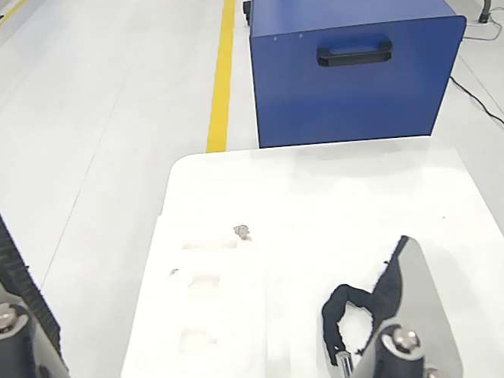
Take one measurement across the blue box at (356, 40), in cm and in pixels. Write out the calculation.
Real size ≈ 40.2 cm
Edges: (251, 49), (462, 33)
Apparent size = √((462 - 251)² + (49 - 33)²) = 212 px
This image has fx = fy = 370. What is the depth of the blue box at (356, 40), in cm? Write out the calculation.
Depth = focal length × real size / apparent size = 370 × 40.2 / 212 = 70.2 cm
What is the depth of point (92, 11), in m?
3.34
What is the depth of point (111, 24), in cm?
304.3
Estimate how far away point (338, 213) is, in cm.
67.4
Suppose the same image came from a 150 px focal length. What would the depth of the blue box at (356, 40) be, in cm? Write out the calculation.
Depth = focal length × real size / apparent size = 150 × 40.2 / 212 = 28.4 cm
